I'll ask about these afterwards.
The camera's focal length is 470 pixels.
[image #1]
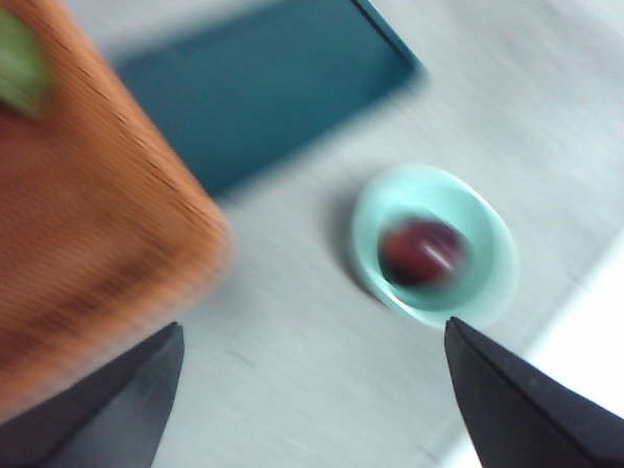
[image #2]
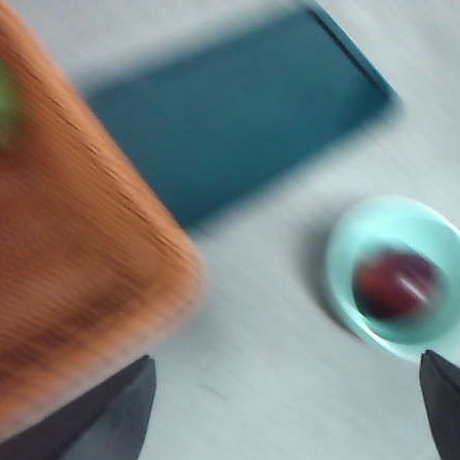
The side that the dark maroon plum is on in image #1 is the right.
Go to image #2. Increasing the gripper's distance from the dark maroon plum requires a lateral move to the left.
